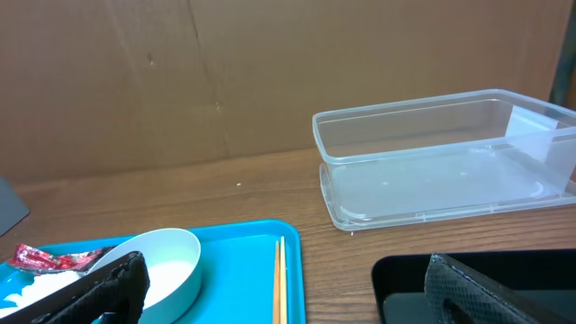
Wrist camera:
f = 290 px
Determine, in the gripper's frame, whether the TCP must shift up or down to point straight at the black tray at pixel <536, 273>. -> down
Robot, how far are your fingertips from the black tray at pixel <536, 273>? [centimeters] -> 28.3 cm
